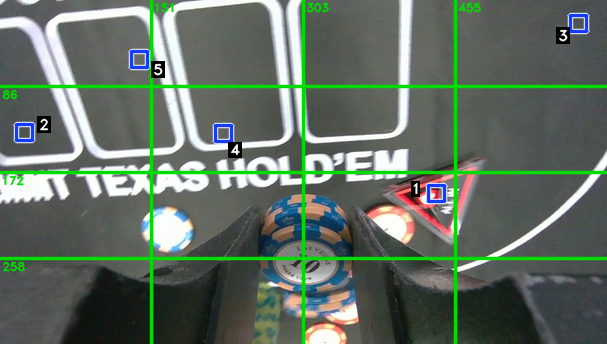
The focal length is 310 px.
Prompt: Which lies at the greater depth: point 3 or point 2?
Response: Point 2.

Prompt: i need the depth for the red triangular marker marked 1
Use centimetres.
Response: Approx. 22.5 cm.

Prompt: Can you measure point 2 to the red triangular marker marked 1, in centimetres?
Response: Approx. 30.5 cm.

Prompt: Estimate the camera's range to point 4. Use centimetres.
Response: Approx. 22.0 cm.

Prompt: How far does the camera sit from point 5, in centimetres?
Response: Approx. 20.3 cm.

